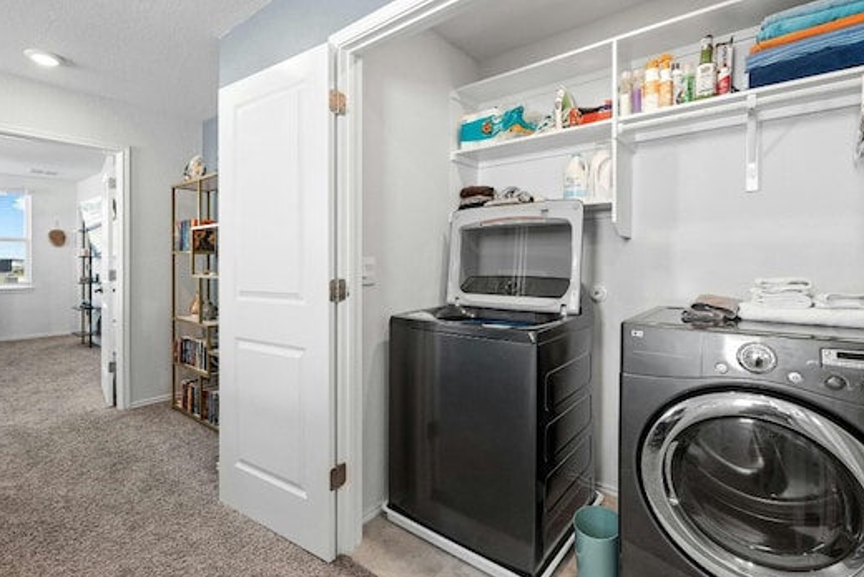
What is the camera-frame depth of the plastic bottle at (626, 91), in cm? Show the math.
Edge pixels: (625, 71), (625, 116)
True size parallel to the image plane ≈ 19.5 cm
Apparent size = 116 - 71 = 45 px
Focal length ≈ 450 px
Depth = focal length * true size / apparent size = 450 * 19.5 / 45 = 195.0 cm
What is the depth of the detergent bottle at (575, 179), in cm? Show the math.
Edge pixels: (577, 153), (575, 199)
True size parallel to the image plane ≈ 21.2 cm
Apparent size = sqrt((577 - 575)^2 + (199 - 153)^2) = 46 px
Depth = focal length * true size / apparent size = 450 * 21.2 / 46 = 207.4 cm
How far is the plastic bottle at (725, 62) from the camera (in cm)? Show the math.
Edge pixels: (726, 41), (723, 94)
True size parallel to the image plane ≈ 20.4 cm
Apparent size = sqrt((726 - 723)^2 + (94 - 41)^2) = 53 px
Depth = focal length * true size / apparent size = 450 * 20.4 / 53 = 173.2 cm
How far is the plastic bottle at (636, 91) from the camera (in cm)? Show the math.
Edge pixels: (638, 69), (634, 113)
True size parallel to the image plane ≈ 19.0 cm
Apparent size = sqrt((638 - 634)^2 + (113 - 69)^2) = 44 px
Depth = focal length * true size / apparent size = 450 * 19.0 / 44 = 194.3 cm
